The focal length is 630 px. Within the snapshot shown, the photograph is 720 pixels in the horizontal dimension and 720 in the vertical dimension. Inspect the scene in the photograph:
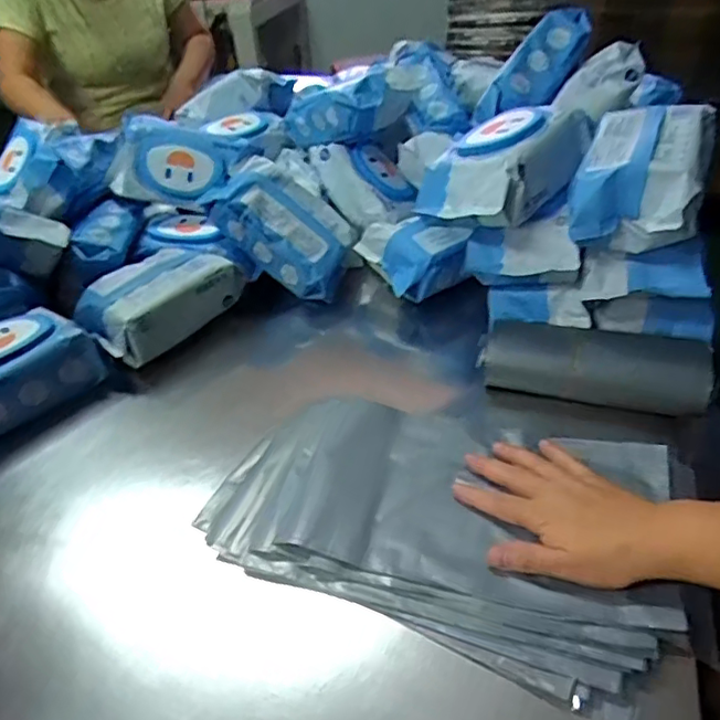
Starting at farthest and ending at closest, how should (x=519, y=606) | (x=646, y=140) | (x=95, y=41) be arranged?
(x=95, y=41), (x=646, y=140), (x=519, y=606)

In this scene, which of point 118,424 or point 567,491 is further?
point 118,424

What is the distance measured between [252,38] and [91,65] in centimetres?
131.4

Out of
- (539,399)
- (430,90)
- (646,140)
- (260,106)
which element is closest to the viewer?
(646,140)

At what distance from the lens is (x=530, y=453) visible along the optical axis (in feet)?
1.770

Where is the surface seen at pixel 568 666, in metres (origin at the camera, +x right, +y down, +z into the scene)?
(0.136, 0.200, 0.410)

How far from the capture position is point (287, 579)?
480 mm

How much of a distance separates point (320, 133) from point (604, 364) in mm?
496

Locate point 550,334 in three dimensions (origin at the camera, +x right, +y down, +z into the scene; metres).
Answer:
(0.193, -0.026, 0.638)

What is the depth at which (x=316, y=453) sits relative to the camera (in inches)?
22.57

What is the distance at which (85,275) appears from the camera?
29.37 inches

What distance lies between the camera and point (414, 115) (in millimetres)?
809

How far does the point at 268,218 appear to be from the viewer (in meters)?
0.758

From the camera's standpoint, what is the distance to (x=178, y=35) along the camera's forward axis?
1.348 m

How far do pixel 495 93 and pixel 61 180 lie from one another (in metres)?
0.535

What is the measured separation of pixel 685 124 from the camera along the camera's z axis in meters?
0.571

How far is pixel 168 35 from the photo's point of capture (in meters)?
1.340

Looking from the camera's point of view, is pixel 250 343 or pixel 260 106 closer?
pixel 250 343

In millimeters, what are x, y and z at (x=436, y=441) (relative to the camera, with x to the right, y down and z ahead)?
(71, 75, 584)

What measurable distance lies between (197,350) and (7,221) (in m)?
0.246

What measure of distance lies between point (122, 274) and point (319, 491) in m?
0.368

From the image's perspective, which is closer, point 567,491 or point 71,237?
point 567,491

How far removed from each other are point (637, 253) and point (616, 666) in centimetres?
34.9
